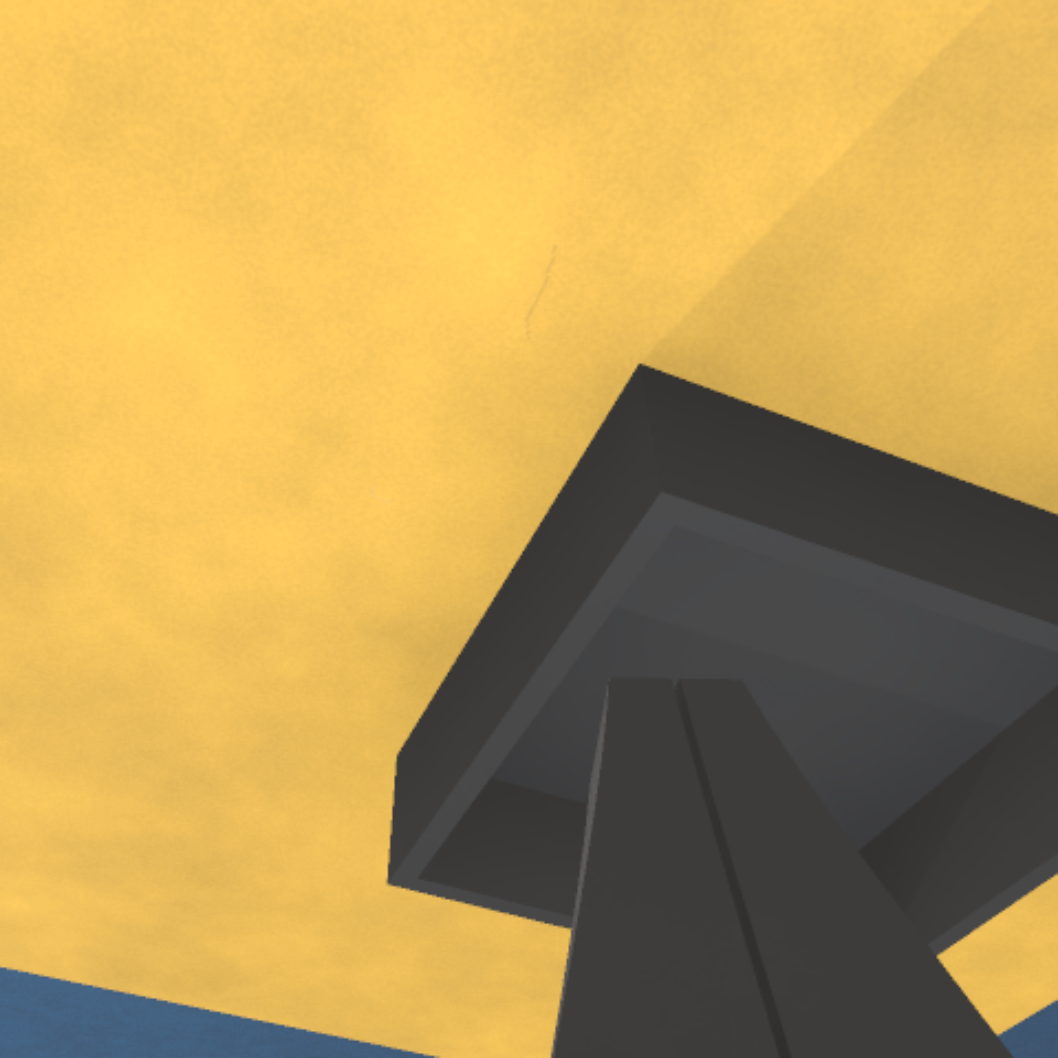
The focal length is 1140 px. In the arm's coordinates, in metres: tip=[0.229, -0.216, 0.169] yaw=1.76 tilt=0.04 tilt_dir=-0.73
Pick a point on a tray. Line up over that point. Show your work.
Tray: at (832, 664)
Going straight down, the gripper lands at: (604, 319)
Gap right in the picture ≈ 0.055 m
Gap up in the picture ≈ -0.078 m
Picture right, in the arm's axes = (cos(yaw), sin(yaw)) = (cos(1.76), sin(1.76)) = (-0.188, 0.982)
Picture up, in the arm's axes = (-sin(yaw), cos(yaw)) = (-0.982, -0.188)
Move = gap right * picture right + gap up * picture up = 0.055 * (-0.188, 0.982) + (-0.078) * (-0.982, -0.188) = (0.066, 0.069) m
Goal = tip + move = (0.229, -0.216) + (0.066, 0.069) = (0.295, -0.147) m
Length of the move = sqrt(0.066^2 + 0.069^2) = 0.095 m
Lined up before the move (within 0.02 m)? 0.095 >= 0.02, so no
